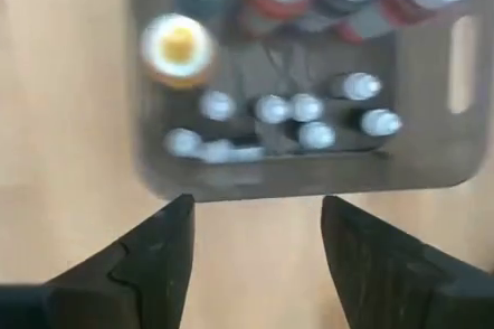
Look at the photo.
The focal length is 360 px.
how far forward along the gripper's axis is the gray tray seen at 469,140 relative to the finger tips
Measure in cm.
~18.6 cm.

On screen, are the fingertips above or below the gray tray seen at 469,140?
Below.

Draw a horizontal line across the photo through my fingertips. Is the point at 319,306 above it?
No.

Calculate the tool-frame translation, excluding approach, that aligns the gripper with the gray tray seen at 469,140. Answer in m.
Right by 0.188 m / down by 0.035 m.

